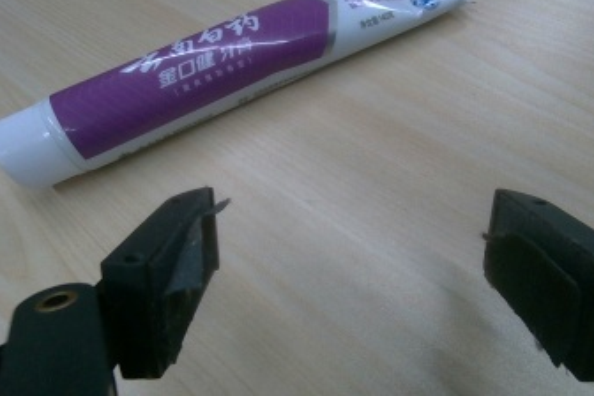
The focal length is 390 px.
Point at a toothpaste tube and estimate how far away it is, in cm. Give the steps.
Pixel: (195, 78)
Endpoints: (208, 29), (241, 103)
Size in the image = √((241 − 208)² + (103 − 29)²) = 81 px
Actual size ≈ 3.0 cm
Distance = focal length × actual size ÷ size in the image = 390 × 3.0 ÷ 81 = 14.4 cm
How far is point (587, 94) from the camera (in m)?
0.150
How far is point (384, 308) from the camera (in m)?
0.118
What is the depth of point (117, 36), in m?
0.195
